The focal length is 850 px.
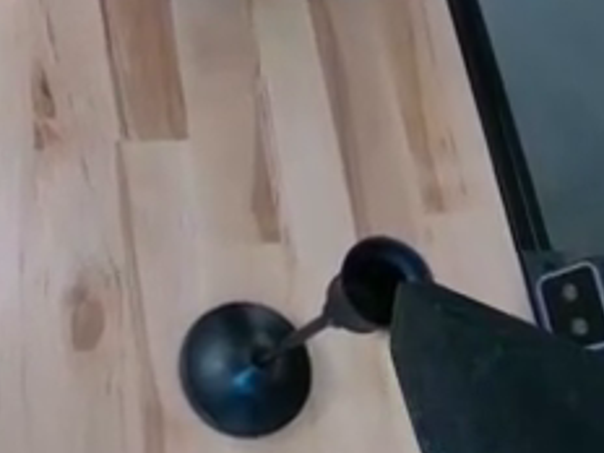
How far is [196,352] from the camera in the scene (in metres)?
0.433

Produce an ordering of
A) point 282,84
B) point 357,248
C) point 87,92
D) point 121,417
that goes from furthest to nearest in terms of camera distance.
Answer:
point 282,84 > point 87,92 > point 121,417 > point 357,248

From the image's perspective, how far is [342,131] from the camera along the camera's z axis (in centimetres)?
52.2

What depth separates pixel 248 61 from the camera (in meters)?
0.518

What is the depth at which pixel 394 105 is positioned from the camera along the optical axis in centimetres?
54.1

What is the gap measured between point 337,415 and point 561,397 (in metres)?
0.386

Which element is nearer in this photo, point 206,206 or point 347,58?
point 206,206

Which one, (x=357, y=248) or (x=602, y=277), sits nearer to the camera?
(x=357, y=248)

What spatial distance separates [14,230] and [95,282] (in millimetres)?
52

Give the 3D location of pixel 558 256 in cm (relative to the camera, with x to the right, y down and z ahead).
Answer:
(14.2, 1.6, 53.1)

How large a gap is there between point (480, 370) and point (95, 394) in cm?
35.4

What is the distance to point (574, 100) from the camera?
1.817 metres

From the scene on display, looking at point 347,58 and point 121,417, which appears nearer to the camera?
point 121,417

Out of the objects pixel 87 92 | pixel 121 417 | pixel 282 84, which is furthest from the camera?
pixel 282 84

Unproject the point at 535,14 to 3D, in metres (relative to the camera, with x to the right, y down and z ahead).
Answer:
(0.463, -0.439, 1.870)

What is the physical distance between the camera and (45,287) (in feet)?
1.405

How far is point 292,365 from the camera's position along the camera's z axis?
1.441ft

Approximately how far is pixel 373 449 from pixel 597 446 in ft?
1.293

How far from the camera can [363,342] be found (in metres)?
0.479

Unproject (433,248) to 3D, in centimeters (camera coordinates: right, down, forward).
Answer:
(7.1, 1.2, 51.4)

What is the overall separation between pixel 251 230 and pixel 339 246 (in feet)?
0.168

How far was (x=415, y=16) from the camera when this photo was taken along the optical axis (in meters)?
0.571

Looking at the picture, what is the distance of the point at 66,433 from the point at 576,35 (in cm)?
169.3
